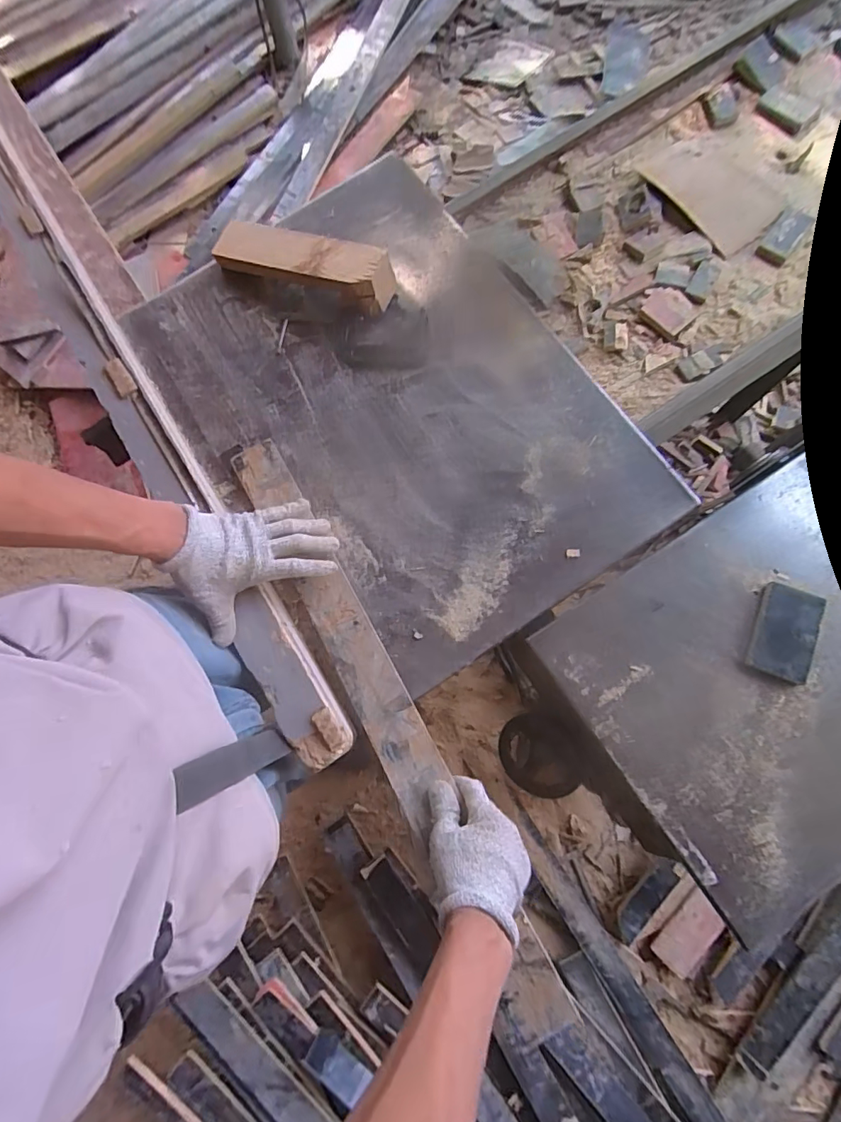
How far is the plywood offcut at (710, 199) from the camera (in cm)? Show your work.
Opposite edges: (670, 146), (761, 235)
Physical size ≈ 19.9 cm
Size in pixels = √((761 - 670)² + (235 - 146)²) = 127 px
Focal length ≈ 490 px
Depth = focal length × physical size / size in pixels = 490 × 19.9 / 127 = 76.8 cm
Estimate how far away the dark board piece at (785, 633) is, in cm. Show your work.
Opposite edges: (794, 587), (771, 678)
Physical size ≈ 10.7 cm
Size in pixels = √((794 - 771)² + (678 - 587)²) = 94 px
Depth = focal length × physical size / size in pixels = 490 × 10.7 / 94 = 55.8 cm
